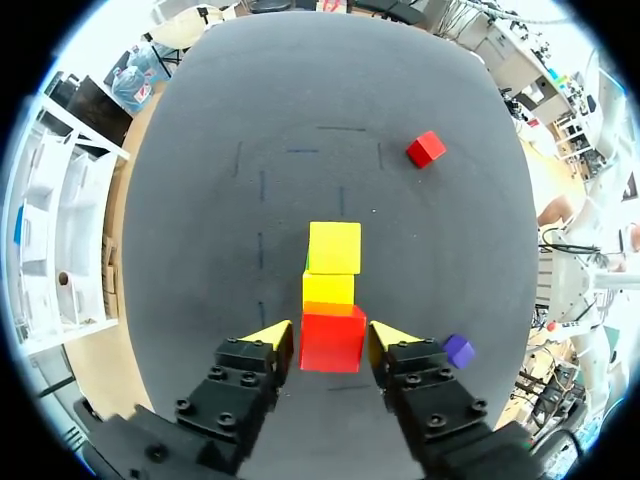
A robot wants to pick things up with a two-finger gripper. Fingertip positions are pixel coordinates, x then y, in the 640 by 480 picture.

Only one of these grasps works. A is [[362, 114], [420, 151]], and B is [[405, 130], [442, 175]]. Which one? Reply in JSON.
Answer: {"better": "B", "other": "finger_hits_object"}

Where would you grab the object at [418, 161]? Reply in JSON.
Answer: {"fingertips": [[405, 128], [439, 181]]}

